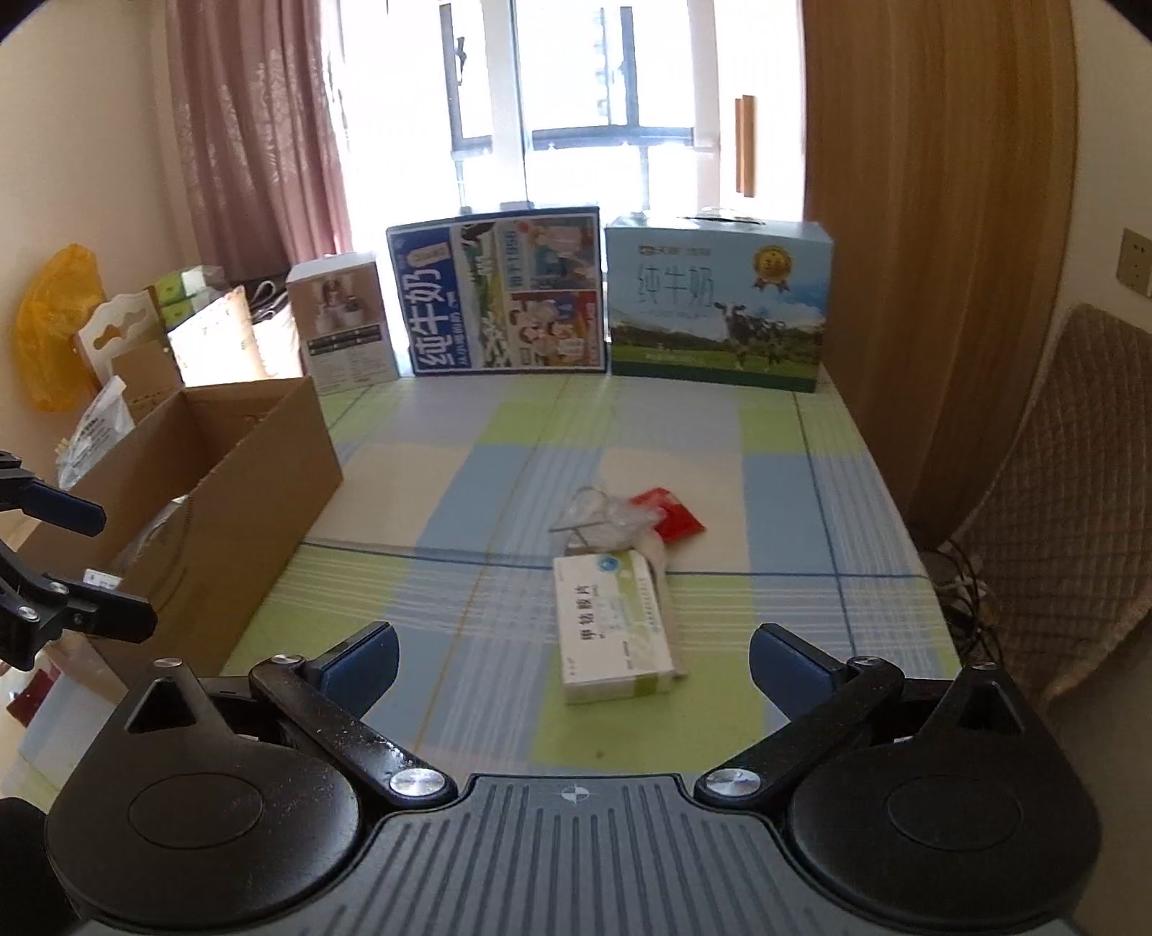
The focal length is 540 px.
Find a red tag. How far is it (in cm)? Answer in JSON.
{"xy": [673, 516], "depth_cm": 45.6}
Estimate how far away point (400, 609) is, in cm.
41.3
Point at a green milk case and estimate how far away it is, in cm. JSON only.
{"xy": [721, 302], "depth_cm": 59.9}
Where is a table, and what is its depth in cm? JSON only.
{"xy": [785, 461], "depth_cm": 53.1}
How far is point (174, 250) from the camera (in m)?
1.53
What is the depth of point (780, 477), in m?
0.51
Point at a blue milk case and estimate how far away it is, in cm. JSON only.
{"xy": [501, 295], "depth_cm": 64.9}
